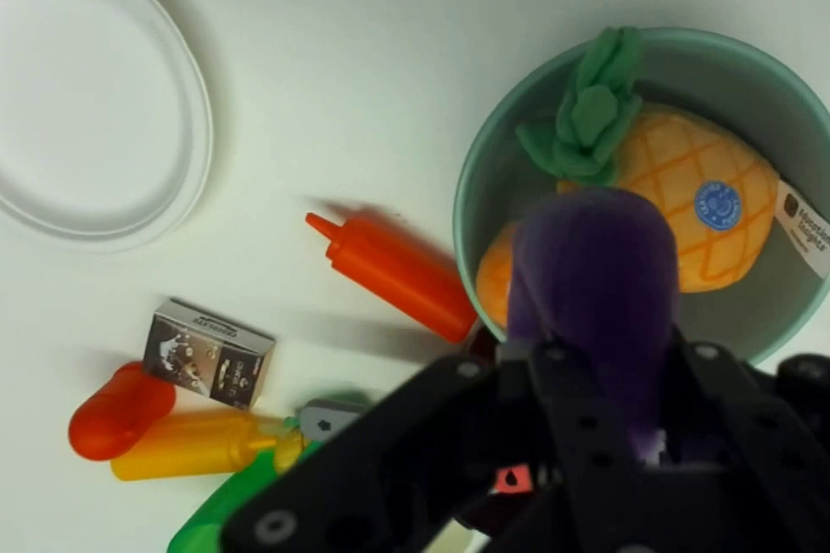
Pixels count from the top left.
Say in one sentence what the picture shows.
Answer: The picture shows a black gripper with a purple object near a bowl holding a toy pineapple, with a plate, toy-like bottles and a small box on a white surface.
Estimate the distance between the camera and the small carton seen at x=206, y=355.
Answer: 397 mm
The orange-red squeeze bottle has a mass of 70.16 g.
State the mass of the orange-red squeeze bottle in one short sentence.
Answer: The orange-red squeeze bottle has a mass of 70.16 g.
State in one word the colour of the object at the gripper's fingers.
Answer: Purple
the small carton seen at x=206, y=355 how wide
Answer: 53 mm
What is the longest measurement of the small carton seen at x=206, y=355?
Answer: 78 mm
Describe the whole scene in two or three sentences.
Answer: A black gripper with a purple object at its fingers is over a white surface, beside a grey-green bowl that contains a soft toy pineapple. Next to the bowl is an orange-red squeeze bottle, and a white plate is at the upper left. A small printed box, a yellow bottle, a rounded red object and a bright green item are grouped at the lower left.
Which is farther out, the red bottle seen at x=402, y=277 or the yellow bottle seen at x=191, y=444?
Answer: the yellow bottle
